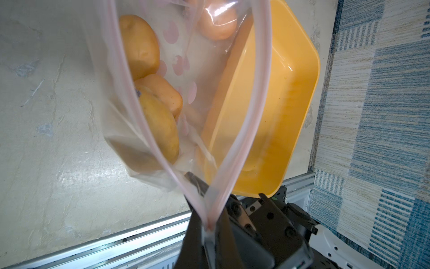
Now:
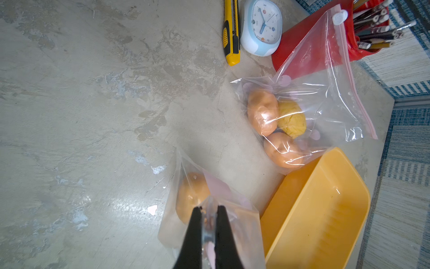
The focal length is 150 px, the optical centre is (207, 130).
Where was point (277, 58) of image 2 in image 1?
out of view
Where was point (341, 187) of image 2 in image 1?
[293, 63]
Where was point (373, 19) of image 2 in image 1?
out of view
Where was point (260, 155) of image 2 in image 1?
[188, 34]
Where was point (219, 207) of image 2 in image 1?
on the gripper
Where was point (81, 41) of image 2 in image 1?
out of view
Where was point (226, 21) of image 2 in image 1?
out of view
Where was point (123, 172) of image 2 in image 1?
out of view
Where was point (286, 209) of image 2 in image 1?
[227, 87]
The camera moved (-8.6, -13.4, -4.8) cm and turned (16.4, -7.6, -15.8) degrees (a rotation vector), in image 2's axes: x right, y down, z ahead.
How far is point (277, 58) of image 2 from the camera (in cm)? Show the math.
In image 1: out of view, so can't triangulate
Depth by eye ≈ 35.1 cm
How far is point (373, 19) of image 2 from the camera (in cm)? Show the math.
In image 1: out of view, so can't triangulate
Depth by eye ≈ 21.0 cm
